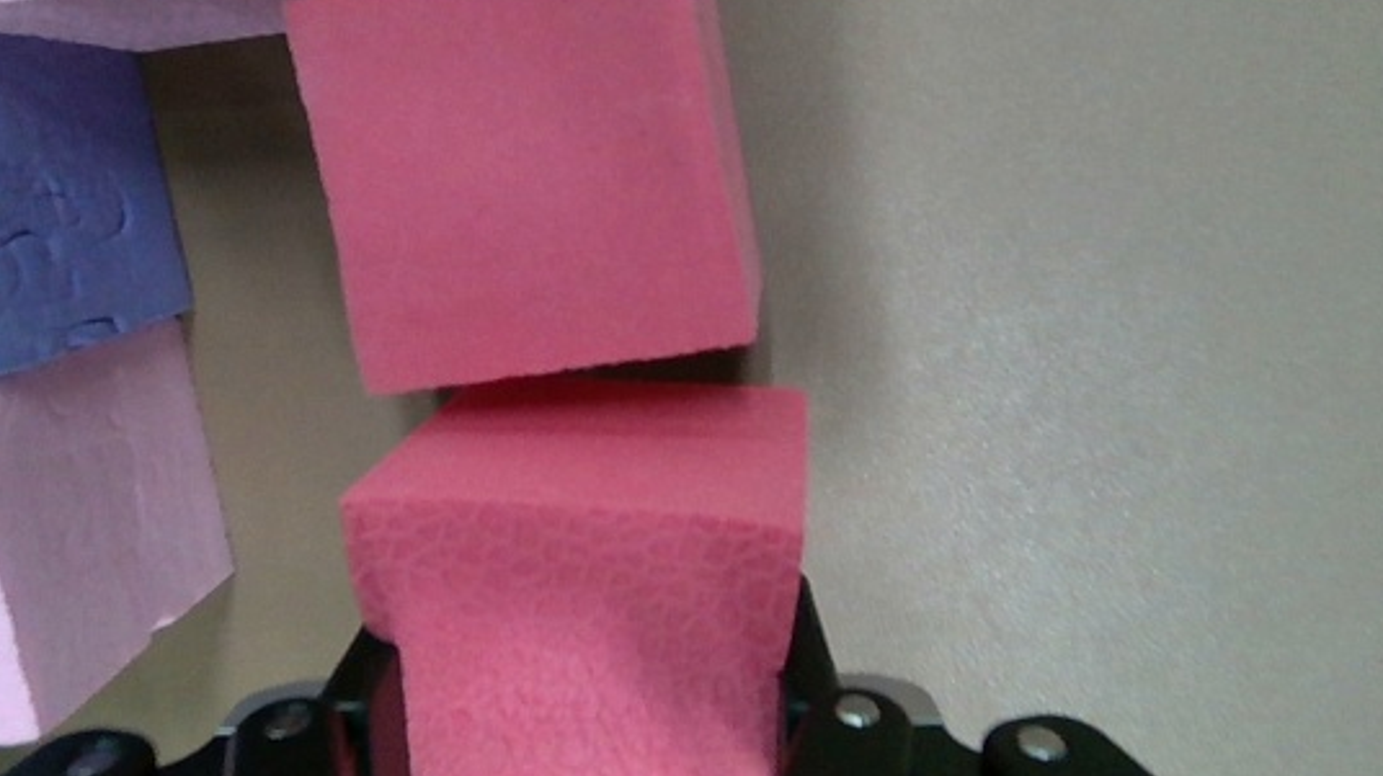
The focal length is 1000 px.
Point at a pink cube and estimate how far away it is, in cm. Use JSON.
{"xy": [574, 552], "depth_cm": 12.8}
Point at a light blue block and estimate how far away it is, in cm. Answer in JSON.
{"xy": [1, 204], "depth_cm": 16.5}
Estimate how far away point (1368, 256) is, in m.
0.184
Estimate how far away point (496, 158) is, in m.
0.140
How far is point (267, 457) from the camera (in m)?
0.217
